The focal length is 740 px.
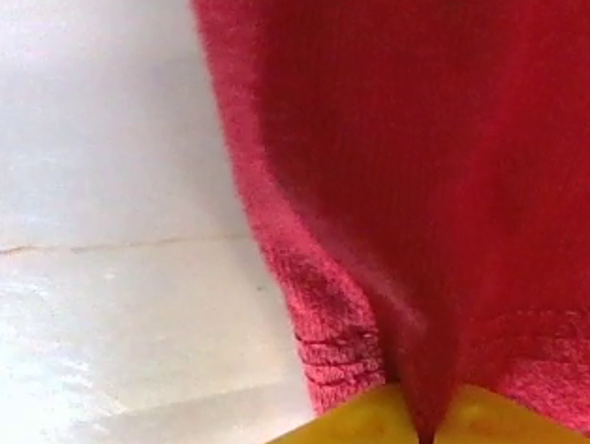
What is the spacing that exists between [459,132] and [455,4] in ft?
0.05

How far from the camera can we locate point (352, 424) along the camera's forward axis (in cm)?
8.2

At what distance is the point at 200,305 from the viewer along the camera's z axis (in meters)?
0.09

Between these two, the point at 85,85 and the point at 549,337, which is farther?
the point at 549,337

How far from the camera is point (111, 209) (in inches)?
3.28

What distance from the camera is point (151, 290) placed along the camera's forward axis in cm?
9.0

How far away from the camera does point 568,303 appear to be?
3.78 inches

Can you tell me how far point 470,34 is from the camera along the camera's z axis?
73 mm

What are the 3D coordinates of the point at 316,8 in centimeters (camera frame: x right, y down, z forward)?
(0.2, -2.1, 7.1)

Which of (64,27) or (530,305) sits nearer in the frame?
(64,27)

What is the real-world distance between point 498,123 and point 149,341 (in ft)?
0.16

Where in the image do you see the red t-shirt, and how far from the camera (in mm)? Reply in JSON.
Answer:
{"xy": [566, 78], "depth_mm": 78}

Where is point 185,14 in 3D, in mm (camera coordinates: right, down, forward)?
(-10, -20, 72)

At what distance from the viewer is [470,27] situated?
0.238ft

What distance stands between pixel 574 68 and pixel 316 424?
48 mm

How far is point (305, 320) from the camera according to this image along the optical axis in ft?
0.30
